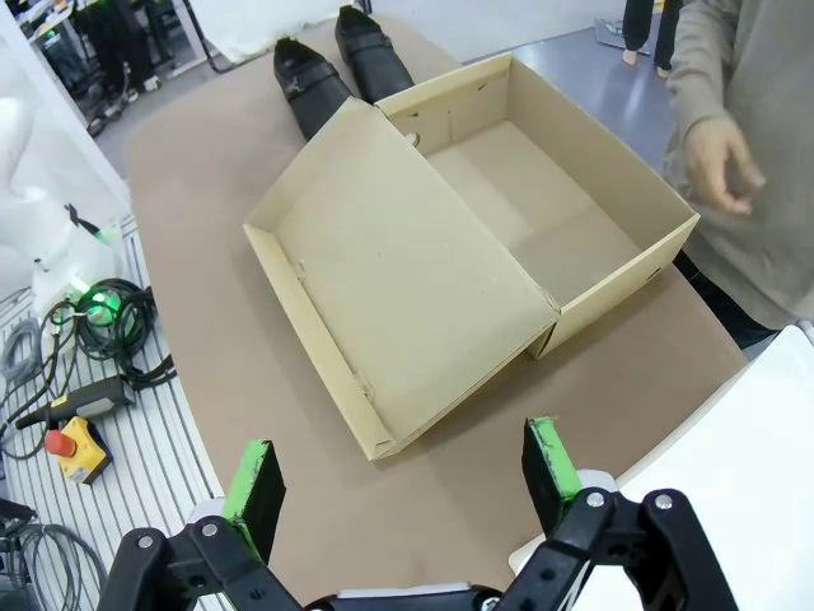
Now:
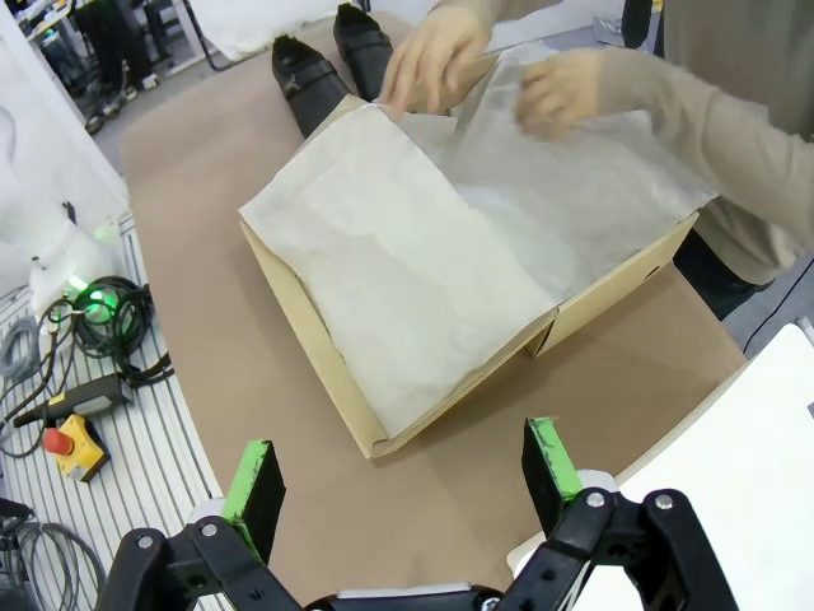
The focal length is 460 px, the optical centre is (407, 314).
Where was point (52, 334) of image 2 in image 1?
[55, 336]
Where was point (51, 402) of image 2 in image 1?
[53, 404]
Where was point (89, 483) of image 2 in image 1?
[91, 484]
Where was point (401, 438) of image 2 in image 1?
[404, 440]
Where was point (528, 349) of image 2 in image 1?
[530, 351]
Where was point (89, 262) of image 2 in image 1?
[91, 265]
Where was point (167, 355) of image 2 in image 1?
[169, 357]
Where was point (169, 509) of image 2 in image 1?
[171, 509]
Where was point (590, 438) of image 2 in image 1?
[592, 440]
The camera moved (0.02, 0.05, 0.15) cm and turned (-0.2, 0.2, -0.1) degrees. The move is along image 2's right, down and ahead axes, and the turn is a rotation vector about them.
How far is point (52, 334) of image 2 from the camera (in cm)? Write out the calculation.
Match in image 1: (55, 336)
Lens distortion: too large to triangulate
Estimated depth ≈ 63.3 cm
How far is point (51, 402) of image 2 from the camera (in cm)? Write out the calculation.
Match in image 1: (53, 404)
Lens distortion: too large to triangulate
Estimated depth ≈ 58.9 cm
